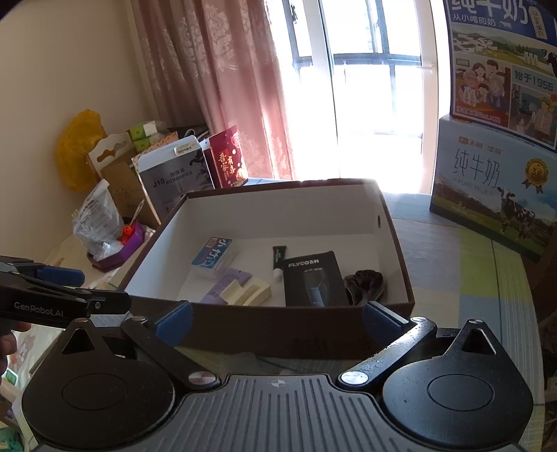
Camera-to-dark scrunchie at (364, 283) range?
338 mm
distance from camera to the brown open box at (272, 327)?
254 mm
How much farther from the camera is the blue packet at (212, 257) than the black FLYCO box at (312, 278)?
93 mm
